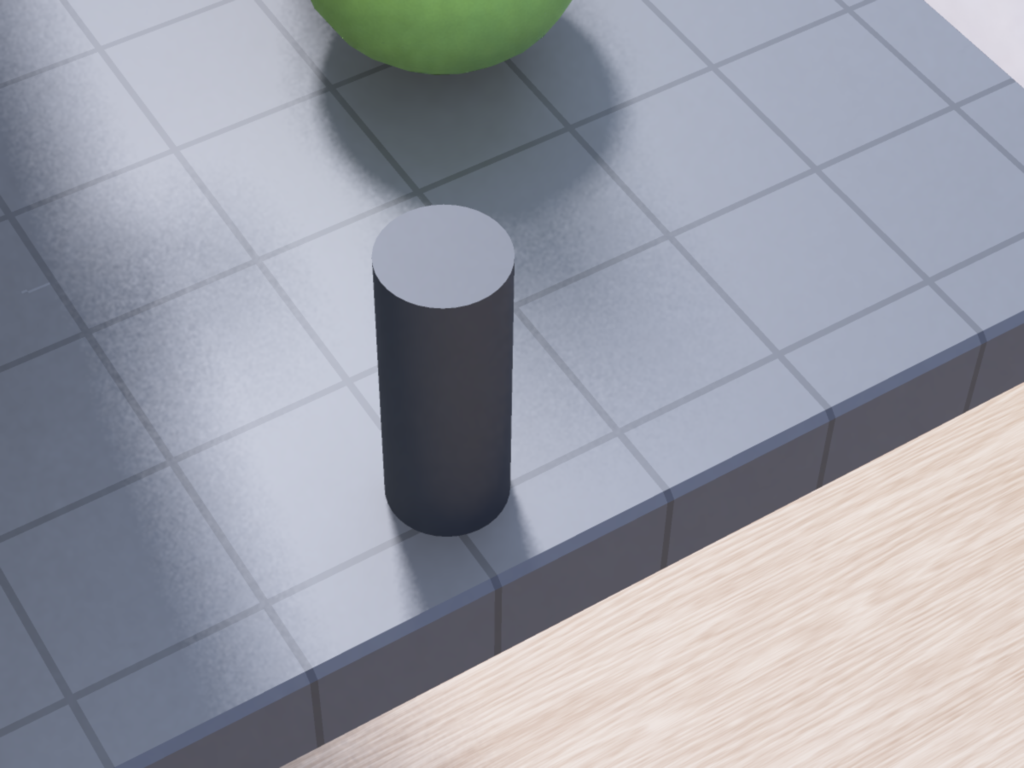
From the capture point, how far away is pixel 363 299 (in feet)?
1.70

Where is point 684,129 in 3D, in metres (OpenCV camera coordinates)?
(0.044, -0.066, 0.557)

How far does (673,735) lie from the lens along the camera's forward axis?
1.25m

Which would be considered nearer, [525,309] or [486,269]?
[486,269]

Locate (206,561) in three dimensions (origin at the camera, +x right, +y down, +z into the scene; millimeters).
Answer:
(-66, 38, 468)

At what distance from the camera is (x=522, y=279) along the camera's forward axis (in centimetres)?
52.3

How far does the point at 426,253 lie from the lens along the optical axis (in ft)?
1.40

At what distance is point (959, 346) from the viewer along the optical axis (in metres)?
0.51

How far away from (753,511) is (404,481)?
9.2 cm

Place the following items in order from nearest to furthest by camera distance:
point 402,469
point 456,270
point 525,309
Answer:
point 456,270 < point 402,469 < point 525,309

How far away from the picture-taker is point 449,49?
53.7 cm

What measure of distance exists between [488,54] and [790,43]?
3.50 inches

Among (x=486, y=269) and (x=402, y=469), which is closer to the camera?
(x=486, y=269)

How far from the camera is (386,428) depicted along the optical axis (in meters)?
0.46

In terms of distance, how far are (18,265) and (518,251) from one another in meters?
0.12

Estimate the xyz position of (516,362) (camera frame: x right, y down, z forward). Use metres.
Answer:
(0.001, -0.005, 0.506)

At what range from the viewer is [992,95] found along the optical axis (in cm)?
56.7

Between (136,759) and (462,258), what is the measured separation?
0.396ft

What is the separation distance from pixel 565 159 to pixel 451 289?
0.454 ft

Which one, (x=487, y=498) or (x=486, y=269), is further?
(x=487, y=498)

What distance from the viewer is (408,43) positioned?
536 millimetres

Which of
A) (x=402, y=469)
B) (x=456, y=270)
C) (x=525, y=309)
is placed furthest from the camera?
(x=525, y=309)

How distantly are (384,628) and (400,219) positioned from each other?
3.48 inches
